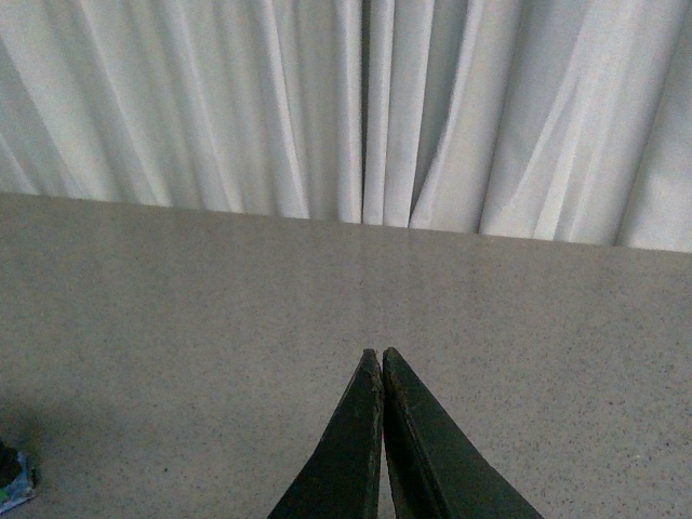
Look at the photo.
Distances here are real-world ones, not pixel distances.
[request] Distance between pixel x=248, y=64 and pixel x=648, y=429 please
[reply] 61.7 cm.
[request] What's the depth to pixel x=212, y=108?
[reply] 64.4 cm.
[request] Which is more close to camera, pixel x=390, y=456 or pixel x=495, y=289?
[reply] Pixel x=390, y=456.
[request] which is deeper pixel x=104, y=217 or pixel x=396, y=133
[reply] Pixel x=104, y=217.
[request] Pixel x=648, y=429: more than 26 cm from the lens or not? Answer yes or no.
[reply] Yes.
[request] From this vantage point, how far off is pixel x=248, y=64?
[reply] 59.7 cm.
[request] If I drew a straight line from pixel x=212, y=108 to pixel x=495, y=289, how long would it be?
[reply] 48.1 cm.
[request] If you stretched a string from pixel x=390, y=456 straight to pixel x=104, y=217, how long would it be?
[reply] 76.9 cm.
